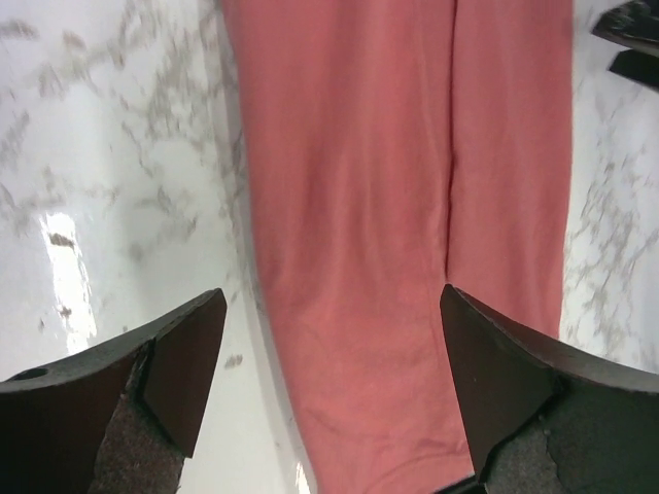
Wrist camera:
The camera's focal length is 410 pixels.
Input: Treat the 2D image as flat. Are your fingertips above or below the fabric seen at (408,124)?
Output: In the 2D image, the fingertips are below the fabric seen at (408,124).
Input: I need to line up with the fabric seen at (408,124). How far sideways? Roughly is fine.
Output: 0.05 metres to the right or so.
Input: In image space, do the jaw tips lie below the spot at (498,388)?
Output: No.
